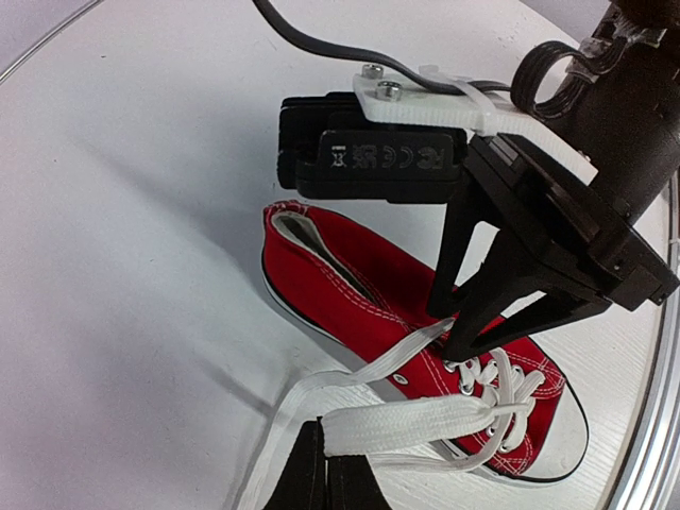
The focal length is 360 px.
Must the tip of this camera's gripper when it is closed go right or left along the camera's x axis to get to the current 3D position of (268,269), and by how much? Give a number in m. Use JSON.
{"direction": "left", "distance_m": 0.034}

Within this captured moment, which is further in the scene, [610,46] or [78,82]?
[78,82]

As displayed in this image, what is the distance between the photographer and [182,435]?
0.182 metres

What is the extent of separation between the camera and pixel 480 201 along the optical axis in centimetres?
14.4

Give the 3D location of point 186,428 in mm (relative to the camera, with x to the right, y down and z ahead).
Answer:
(-85, 107, 184)

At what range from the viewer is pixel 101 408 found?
178mm

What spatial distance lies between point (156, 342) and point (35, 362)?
0.096m

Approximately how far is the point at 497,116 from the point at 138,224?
221 mm

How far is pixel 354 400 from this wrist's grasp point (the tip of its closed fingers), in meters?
0.119

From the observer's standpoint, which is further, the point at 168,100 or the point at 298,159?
the point at 168,100

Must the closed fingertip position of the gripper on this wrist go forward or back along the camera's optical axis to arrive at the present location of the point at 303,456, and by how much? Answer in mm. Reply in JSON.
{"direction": "back", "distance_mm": 22}

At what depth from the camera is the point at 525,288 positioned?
0.381 ft

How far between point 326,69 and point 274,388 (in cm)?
25.4

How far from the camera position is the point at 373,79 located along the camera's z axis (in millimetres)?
95

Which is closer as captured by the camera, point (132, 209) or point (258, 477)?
point (258, 477)

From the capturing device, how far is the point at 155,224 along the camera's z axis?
0.222m

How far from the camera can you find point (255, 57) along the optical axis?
0.928 ft

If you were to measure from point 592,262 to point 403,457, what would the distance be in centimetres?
14.0

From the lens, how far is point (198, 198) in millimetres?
233

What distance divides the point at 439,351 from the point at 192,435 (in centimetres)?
14.8

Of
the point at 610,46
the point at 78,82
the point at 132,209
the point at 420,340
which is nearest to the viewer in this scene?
the point at 610,46

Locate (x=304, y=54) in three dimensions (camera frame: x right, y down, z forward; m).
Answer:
(-0.024, -0.172, 0.291)

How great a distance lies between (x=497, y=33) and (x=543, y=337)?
352 millimetres

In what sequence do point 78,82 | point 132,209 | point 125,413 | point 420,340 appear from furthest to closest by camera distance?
1. point 78,82
2. point 132,209
3. point 125,413
4. point 420,340

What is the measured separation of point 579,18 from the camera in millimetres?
384

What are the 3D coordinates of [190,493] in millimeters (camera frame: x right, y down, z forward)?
(-84, 146, 170)

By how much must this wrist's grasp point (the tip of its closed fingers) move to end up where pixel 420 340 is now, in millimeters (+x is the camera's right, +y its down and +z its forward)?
(40, -10, 65)
